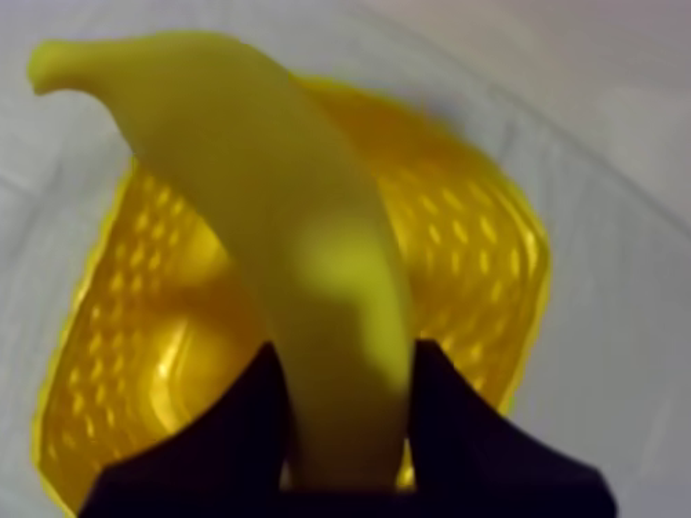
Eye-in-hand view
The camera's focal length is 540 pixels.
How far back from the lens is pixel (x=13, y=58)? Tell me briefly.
Pixel (x=13, y=58) has a depth from the camera of 26.5 cm.
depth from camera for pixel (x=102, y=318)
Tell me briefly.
Pixel (x=102, y=318) has a depth from the camera of 19.4 cm.
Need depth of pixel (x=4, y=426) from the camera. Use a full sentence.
Seen from the camera, pixel (x=4, y=426) lies at a depth of 26.1 cm.
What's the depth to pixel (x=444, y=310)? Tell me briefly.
The distance from the camera to pixel (x=444, y=310) is 27.9 cm.
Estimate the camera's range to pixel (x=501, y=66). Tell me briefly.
From the lens, pixel (x=501, y=66) is about 31.8 cm away.
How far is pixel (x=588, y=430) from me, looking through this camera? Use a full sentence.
From the look of it, pixel (x=588, y=430) is 34.6 cm from the camera.
